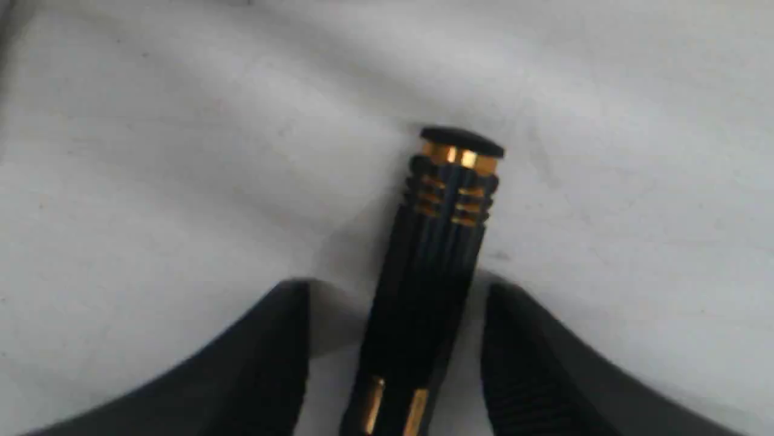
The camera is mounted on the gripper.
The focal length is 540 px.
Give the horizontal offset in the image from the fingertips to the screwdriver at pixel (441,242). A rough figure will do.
My estimate is 8 millimeters right.
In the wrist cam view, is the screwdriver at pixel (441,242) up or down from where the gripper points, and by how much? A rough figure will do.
Estimate: 23 millimeters up.
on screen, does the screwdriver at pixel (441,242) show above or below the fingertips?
In the photo, the screwdriver at pixel (441,242) is above the fingertips.
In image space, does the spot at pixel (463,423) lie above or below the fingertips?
In the frame, the spot at pixel (463,423) is below the fingertips.
